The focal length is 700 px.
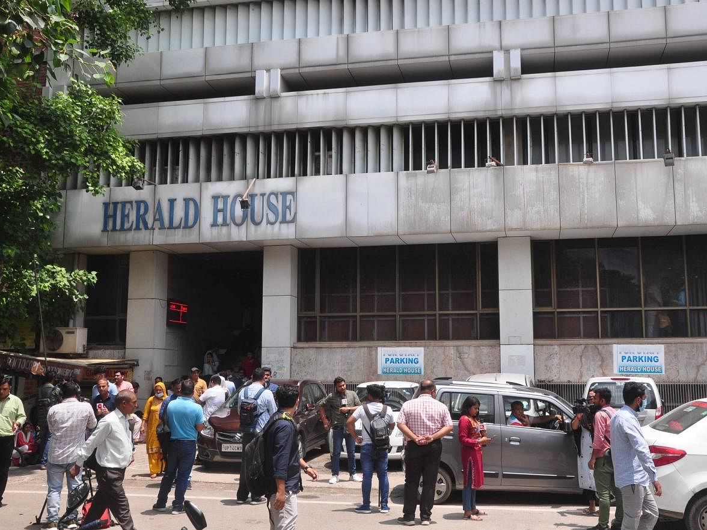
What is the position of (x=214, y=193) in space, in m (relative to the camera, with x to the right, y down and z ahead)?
(-3.87, -2.00, 19.46)

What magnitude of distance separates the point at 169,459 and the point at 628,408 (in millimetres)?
5709

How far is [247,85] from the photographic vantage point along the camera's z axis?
2111 centimetres

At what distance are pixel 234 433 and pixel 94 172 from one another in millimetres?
7542

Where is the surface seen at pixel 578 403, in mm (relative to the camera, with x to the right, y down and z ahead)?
(3092, 1903, 9620)

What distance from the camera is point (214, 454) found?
12.7 metres

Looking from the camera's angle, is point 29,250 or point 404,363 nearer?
point 29,250

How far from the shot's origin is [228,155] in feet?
67.1

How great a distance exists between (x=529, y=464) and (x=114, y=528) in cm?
551

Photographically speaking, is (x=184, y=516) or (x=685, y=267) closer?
(x=184, y=516)

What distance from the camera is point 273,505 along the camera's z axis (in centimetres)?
572

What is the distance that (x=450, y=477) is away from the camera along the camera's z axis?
9919 mm

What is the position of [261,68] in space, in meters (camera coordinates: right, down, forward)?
(-2.66, -5.68, 20.26)

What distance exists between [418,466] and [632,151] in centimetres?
1308

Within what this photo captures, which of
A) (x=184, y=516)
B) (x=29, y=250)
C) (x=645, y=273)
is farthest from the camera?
(x=645, y=273)

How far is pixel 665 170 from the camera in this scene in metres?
17.2

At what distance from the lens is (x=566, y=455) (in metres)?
9.74

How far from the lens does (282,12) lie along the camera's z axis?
824 inches

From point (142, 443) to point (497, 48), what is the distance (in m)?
13.8

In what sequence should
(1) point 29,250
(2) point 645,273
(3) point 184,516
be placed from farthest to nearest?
(2) point 645,273
(1) point 29,250
(3) point 184,516

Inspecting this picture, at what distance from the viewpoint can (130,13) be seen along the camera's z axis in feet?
58.0

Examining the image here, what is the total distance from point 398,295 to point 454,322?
1.76m

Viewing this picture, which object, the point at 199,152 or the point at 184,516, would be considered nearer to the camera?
the point at 184,516
